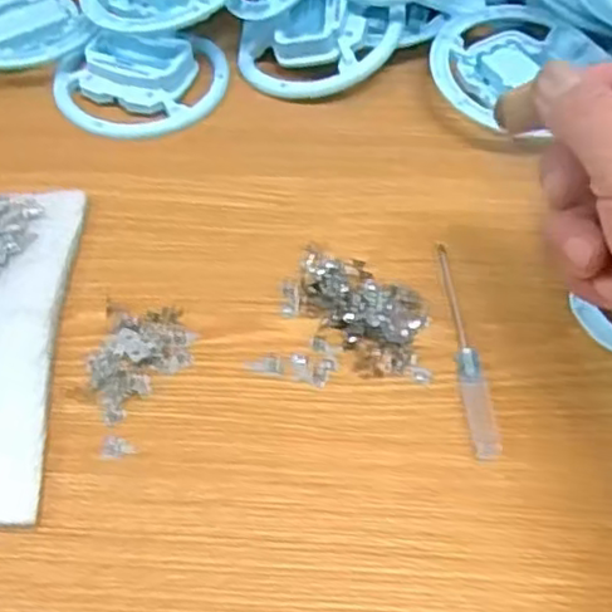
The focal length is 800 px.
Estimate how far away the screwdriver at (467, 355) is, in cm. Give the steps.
Edge pixels: (441, 243), (489, 459)
Real size parallel to the image plane ≈ 10.2 cm
Size in the image = √((489 − 441)² + (459 − 243)²) = 221 px
Depth = focal length × real size ÷ size in the image = 800 × 10.2 ÷ 221 = 36.9 cm
